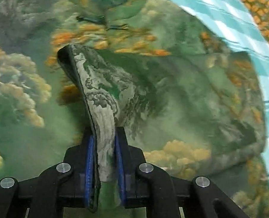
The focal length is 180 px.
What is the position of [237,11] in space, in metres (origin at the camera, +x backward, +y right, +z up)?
(-0.596, 0.450, 0.377)

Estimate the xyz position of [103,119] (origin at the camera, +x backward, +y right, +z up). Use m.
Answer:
(-0.104, -0.017, -0.006)

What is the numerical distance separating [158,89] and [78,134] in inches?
3.67

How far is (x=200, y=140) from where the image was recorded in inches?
7.44

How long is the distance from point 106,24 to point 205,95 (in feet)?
0.549

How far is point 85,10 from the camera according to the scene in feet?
0.740

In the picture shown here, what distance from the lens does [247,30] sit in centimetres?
55.5

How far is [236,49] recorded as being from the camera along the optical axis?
0.437 meters

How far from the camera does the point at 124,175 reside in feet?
0.237

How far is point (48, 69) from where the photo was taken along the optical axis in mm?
181

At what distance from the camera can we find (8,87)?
0.504 ft

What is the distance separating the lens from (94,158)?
0.088 m

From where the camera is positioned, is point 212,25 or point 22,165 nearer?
point 22,165

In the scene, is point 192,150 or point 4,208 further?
point 192,150

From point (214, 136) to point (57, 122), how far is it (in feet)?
0.567

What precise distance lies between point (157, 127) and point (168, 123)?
1.4 cm

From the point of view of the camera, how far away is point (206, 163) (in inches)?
7.11

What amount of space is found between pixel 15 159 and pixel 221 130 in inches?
8.93

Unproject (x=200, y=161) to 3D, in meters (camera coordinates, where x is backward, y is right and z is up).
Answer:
(-0.178, 0.069, -0.056)

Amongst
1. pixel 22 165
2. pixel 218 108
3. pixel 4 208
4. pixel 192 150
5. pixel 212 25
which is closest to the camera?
pixel 4 208

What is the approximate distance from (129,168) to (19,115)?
13.3 centimetres

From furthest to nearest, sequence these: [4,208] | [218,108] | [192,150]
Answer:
[218,108] → [192,150] → [4,208]

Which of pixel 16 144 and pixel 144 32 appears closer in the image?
pixel 16 144
